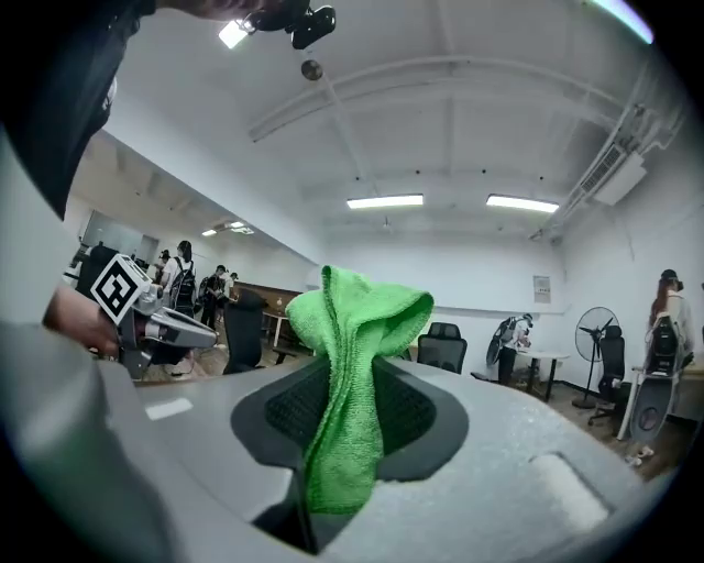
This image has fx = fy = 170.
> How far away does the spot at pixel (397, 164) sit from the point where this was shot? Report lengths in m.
2.29
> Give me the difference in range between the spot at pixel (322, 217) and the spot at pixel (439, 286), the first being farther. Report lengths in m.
0.79
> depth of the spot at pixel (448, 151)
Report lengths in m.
1.86
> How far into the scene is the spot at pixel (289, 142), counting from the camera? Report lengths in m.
2.12
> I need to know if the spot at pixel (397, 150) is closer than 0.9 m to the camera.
no
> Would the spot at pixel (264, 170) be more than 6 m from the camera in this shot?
no
